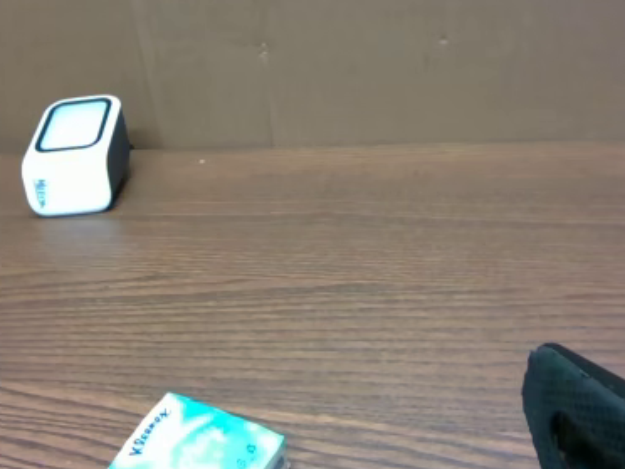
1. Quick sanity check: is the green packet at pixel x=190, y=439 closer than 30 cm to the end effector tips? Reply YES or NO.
YES.
